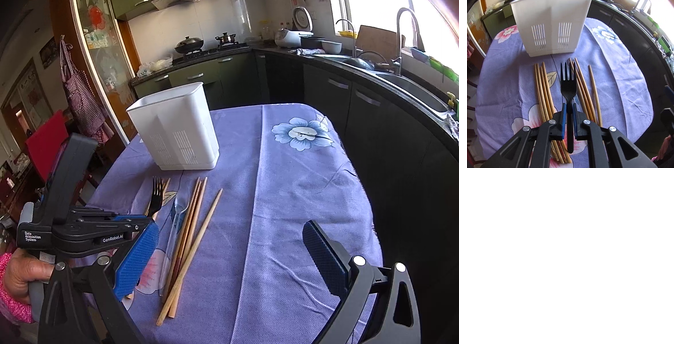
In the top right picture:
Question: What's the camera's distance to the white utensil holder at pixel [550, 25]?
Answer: 127 millimetres

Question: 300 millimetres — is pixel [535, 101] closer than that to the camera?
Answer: Yes

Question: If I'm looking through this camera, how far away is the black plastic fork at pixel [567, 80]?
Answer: 135 millimetres

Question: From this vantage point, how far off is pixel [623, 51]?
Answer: 272 millimetres

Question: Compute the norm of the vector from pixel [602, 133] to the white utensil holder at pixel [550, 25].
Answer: 184 millimetres

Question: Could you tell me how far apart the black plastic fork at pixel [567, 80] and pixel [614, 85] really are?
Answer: 140 millimetres

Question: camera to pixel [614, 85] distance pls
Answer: 201 millimetres

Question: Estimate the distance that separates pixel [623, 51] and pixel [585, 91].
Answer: 254 millimetres

